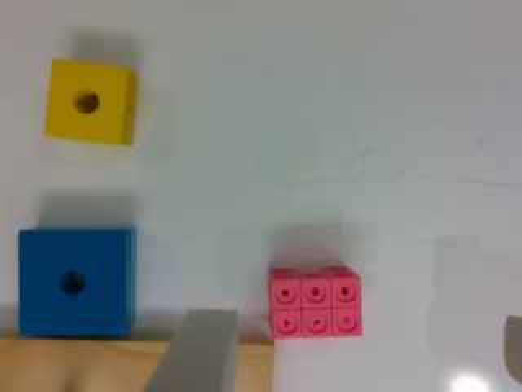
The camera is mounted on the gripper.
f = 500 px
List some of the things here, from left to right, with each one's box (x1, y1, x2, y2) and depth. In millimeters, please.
wooden board: [0, 338, 274, 392], 347 mm
blue cube: [20, 229, 135, 336], 346 mm
yellow cube: [46, 59, 139, 145], 346 mm
pink block: [269, 270, 302, 310], 326 mm
pink block: [271, 310, 302, 340], 328 mm
pink block: [302, 309, 333, 338], 328 mm
pink block: [302, 273, 331, 309], 327 mm
pink block: [323, 266, 361, 309], 326 mm
pink block: [331, 307, 362, 336], 330 mm

